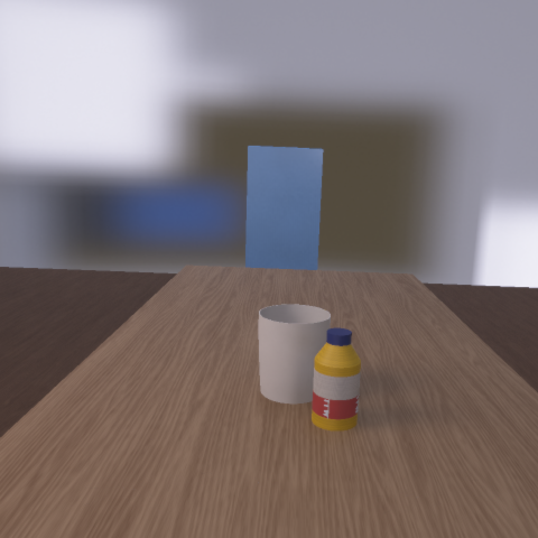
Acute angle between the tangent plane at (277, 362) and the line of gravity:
3°
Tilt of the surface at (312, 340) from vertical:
2°
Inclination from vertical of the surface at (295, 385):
4°
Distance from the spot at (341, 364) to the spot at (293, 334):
0.087 m
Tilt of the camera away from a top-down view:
79°
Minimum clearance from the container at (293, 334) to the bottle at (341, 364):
0.025 m
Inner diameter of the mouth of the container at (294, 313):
0.095 m
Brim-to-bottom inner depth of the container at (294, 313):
0.107 m
